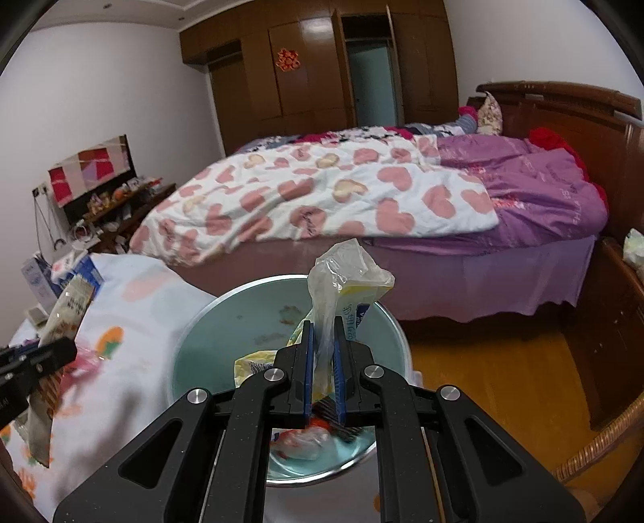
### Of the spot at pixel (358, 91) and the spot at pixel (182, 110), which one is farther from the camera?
the spot at pixel (358, 91)

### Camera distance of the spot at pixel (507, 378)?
2.0 feet

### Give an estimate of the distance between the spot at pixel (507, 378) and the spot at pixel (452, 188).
2.2 feet

